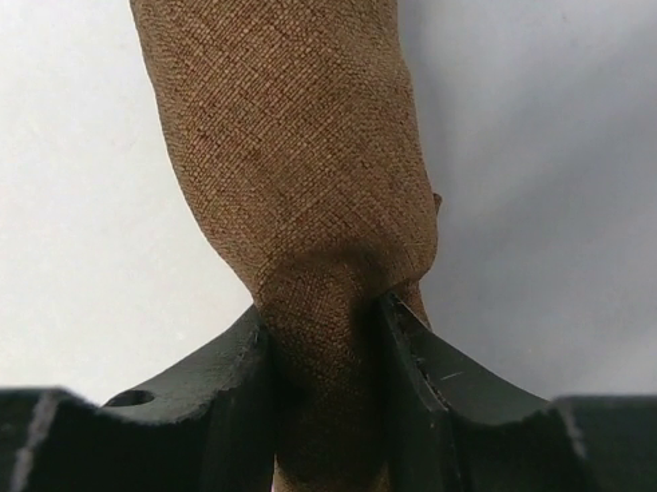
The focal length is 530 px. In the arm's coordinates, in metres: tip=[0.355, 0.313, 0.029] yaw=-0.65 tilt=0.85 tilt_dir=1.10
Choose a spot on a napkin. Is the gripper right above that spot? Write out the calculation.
Napkin: at (288, 118)
Where the gripper would land: (329, 300)
Offset right in the image ≈ 0.000 m
Offset up in the image ≈ 0.044 m
Image right, in the arm's axes = (cos(yaw), sin(yaw)) = (cos(-0.65), sin(-0.65)) = (0.796, -0.605)
Image up, in the arm's axes = (-sin(yaw), cos(yaw)) = (0.605, 0.796)
Move = offset right × image right + offset up × image up = 0.000 × (0.796, -0.605) + 0.044 × (0.605, 0.796) = (0.027, 0.035) m
New position = tip + move = (0.355, 0.313) + (0.027, 0.035) = (0.382, 0.348) m
Distance to move = √(0.027² + 0.035²) = 0.044 m
Lined up (within 0.02 m)? 0.044 ≥ 0.02, so no
